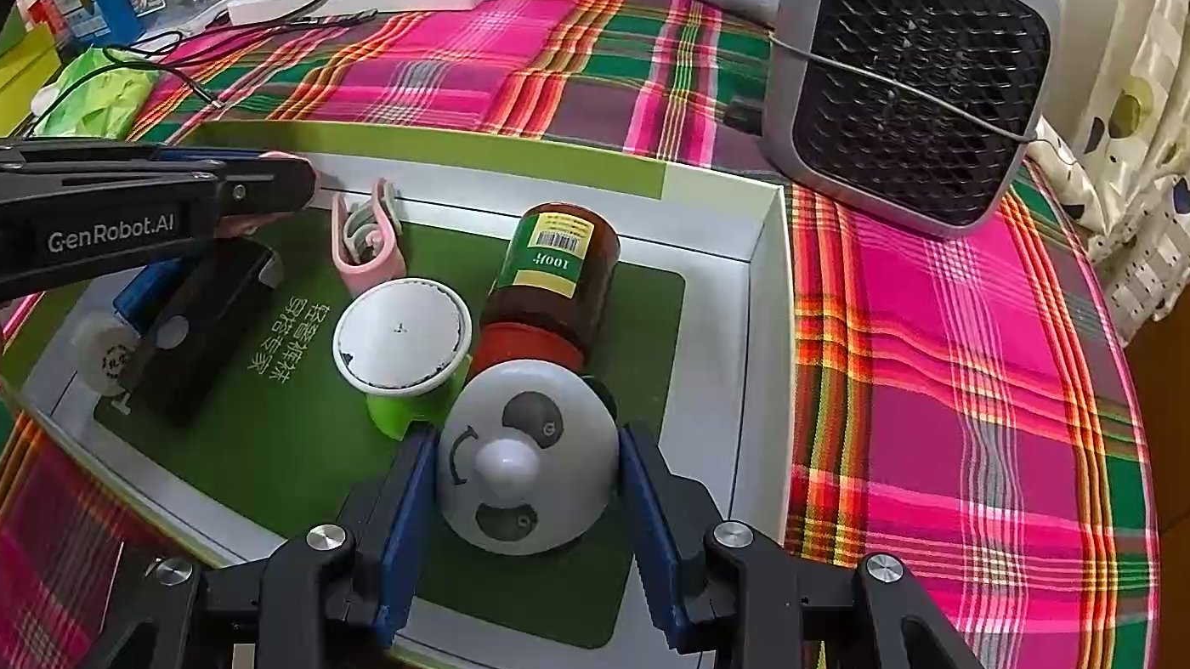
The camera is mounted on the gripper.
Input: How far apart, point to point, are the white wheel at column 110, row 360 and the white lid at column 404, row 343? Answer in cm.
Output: About 11.3 cm, straight-line.
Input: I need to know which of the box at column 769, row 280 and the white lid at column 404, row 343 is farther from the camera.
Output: That's the box.
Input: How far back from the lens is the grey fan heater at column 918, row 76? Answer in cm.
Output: I'd say 13.0 cm.
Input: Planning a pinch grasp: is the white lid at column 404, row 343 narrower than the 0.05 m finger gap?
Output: yes
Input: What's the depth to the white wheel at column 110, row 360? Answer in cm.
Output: 13.6 cm.
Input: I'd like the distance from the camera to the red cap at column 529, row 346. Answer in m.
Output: Its depth is about 0.121 m.
